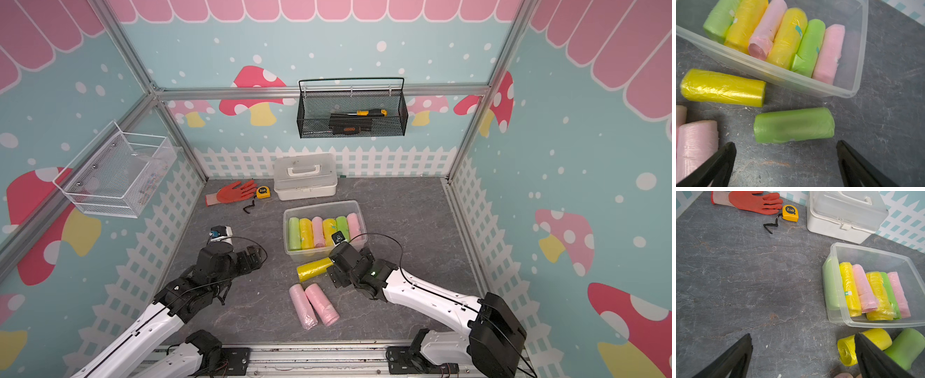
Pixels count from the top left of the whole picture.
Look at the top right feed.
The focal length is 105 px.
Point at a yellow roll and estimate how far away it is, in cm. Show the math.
Position in the image: (722, 88)
Endpoints: (681, 83), (765, 93)
Span in the image = sqrt((765 - 681)^2 + (93 - 83)^2) = 85 px
Actual span: about 13.1 cm
Distance from the camera = focal length * actual span / span in the image = 105 * 13.1 / 85 = 16.2 cm
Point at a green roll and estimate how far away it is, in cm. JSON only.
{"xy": [794, 125], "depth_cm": 18.1}
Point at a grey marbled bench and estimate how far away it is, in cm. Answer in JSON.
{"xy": [896, 113], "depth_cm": 26.8}
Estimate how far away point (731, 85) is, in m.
0.176
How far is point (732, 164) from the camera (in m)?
0.091
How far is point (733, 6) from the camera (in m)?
0.207
